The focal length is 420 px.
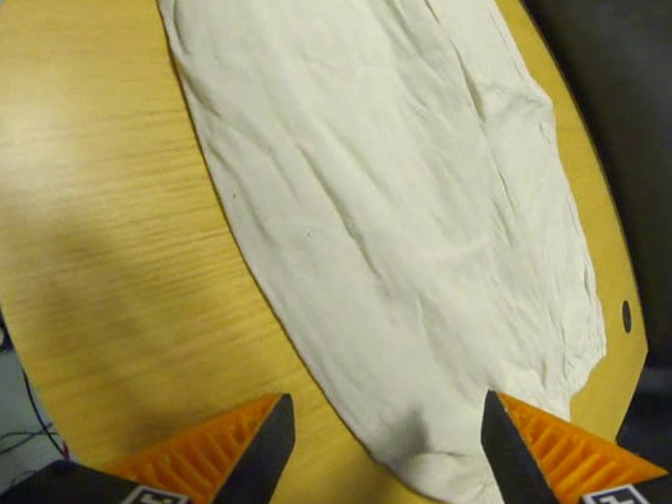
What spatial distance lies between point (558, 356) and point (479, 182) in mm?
166

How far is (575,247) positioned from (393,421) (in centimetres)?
30.0

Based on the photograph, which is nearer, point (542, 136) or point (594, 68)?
point (542, 136)

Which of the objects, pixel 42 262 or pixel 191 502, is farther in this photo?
pixel 42 262

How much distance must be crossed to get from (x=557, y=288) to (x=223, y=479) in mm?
311

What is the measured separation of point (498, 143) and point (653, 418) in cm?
81.7

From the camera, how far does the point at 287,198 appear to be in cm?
17.1

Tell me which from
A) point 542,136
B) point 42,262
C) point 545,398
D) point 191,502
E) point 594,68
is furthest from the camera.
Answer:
point 594,68

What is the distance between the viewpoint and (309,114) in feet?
0.609

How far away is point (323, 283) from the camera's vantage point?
0.174m

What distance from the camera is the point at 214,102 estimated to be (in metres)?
0.158

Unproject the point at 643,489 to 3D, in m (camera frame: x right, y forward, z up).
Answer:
(0.069, 0.060, -0.066)

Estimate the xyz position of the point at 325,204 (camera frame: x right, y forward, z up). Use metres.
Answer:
(-0.005, 0.181, 0.024)

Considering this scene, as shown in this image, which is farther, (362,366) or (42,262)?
(362,366)

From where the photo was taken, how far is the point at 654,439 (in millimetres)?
571

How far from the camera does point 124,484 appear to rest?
7.6 centimetres

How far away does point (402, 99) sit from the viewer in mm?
231

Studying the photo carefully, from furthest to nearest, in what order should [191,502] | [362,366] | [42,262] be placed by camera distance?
[362,366] > [42,262] > [191,502]

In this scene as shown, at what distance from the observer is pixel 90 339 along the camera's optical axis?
0.115m

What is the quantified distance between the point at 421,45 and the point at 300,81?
0.122m

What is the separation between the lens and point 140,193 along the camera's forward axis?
0.136 meters

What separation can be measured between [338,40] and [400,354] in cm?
19.9

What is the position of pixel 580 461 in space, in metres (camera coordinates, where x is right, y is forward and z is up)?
(0.066, 0.087, -0.070)
